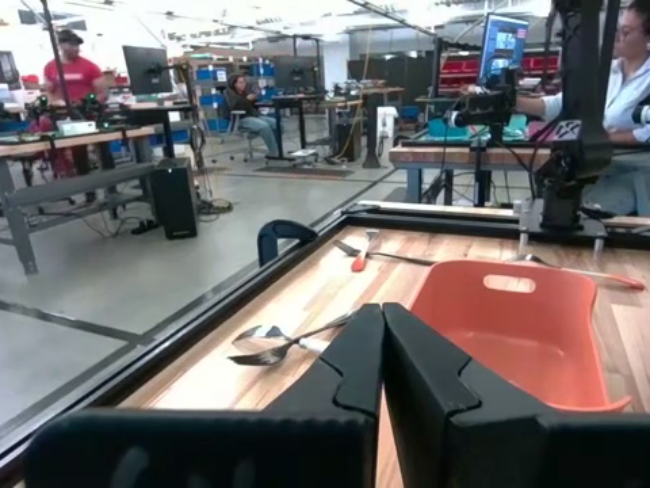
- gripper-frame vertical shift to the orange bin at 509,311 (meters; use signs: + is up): -0.15
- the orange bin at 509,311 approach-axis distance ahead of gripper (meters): 0.29
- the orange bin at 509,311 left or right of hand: right
